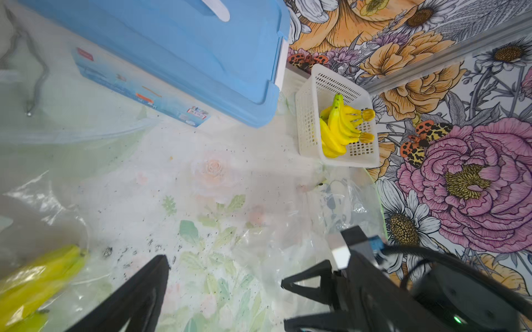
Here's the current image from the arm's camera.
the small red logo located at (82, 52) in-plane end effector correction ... 20.6 centimetres left; 9.6 centimetres up
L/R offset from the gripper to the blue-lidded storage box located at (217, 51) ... 5.6 centimetres left
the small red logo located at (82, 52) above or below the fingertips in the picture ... above
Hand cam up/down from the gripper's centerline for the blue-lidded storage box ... up
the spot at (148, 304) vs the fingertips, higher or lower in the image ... lower
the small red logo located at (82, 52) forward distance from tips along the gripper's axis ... 18.4 centimetres
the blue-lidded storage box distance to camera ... 24.2 centimetres
